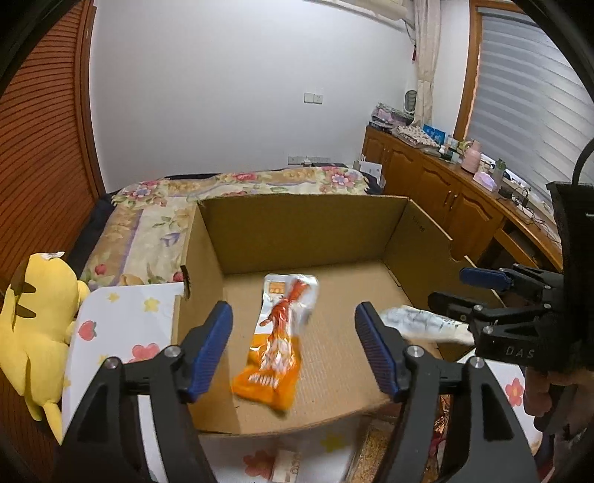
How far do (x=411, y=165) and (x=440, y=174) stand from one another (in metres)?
0.303

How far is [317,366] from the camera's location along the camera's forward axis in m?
0.231

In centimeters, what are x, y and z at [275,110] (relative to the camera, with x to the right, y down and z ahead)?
(-16.4, -113.9, 166.3)

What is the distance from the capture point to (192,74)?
124.7 centimetres

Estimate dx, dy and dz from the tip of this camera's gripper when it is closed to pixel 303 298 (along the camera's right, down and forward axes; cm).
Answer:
(1.0, 3.0, 15.0)

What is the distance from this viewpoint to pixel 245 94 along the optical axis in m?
1.502

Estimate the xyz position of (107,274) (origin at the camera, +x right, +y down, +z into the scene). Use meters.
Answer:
(-0.554, 0.082, 0.504)

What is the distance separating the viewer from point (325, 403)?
0.651ft

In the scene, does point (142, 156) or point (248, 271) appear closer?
point (248, 271)

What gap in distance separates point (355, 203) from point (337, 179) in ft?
3.364

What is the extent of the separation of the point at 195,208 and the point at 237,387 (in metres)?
0.198

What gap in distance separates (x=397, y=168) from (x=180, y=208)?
5.336ft

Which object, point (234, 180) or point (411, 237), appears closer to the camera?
point (411, 237)

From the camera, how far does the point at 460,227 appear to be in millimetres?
1172

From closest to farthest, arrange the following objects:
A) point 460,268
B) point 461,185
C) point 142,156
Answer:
point 460,268
point 461,185
point 142,156

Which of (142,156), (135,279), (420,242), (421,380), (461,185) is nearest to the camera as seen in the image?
(421,380)

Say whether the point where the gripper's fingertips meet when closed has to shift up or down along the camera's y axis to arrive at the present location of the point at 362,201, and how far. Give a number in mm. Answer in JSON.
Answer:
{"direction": "up", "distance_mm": 96}

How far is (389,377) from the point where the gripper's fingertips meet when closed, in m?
0.074

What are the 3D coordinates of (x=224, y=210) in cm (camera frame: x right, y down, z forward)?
(-8.4, -4.3, 26.1)

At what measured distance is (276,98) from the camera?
5.230 feet

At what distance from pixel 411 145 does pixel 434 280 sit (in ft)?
5.269

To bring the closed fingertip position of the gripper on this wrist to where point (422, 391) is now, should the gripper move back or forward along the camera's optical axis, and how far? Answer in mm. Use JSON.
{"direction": "back", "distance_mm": 79}

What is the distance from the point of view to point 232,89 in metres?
1.441

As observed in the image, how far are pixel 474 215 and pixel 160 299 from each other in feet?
4.946

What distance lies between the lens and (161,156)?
1.606 metres

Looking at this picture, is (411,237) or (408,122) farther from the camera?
(408,122)

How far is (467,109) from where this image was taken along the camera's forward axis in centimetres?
119.1
